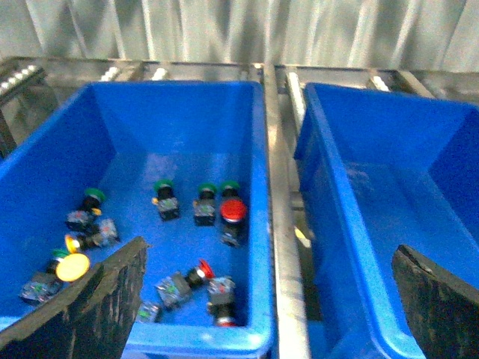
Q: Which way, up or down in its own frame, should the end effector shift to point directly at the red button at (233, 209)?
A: Shift down.
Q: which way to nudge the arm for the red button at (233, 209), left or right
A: Going by the photo, left.
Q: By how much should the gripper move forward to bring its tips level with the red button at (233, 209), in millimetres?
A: Around 336 mm forward.
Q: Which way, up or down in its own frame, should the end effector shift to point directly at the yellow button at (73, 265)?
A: Shift down.
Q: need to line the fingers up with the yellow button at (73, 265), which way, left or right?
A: From what I can see, left.
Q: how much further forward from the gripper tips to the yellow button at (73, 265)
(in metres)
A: 0.223 m.
